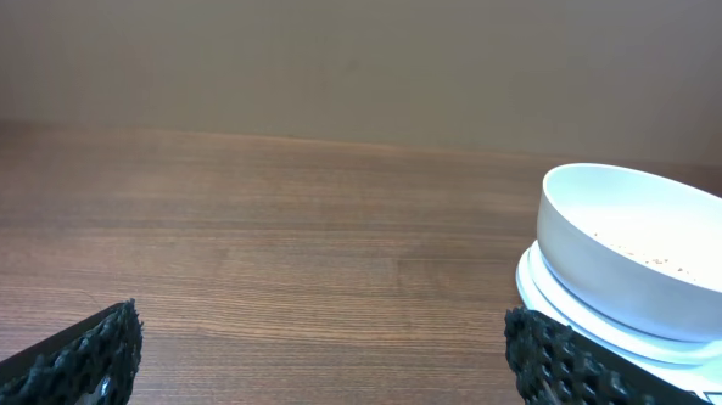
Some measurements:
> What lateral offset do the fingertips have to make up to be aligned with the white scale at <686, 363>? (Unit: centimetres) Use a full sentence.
To line the gripper up with the white scale at <686, 363>, it needs to move 24.0 centimetres to the right.
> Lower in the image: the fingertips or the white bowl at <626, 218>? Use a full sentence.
The fingertips are lower in the image.
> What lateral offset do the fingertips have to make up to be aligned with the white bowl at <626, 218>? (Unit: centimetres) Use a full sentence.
To line the gripper up with the white bowl at <626, 218>, it needs to move 27.2 centimetres to the right.
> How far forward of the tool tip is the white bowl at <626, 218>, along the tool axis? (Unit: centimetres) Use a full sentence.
Ignoring sideways offset, the white bowl at <626, 218> is ahead of the fingertips along the approach axis by 24.3 centimetres.
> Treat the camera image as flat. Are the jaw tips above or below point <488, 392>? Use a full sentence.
In the camera image, the jaw tips are above point <488, 392>.
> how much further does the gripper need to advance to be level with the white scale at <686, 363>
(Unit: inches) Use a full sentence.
The gripper's remaining advance to be level with the white scale at <686, 363> is 4.6 inches.
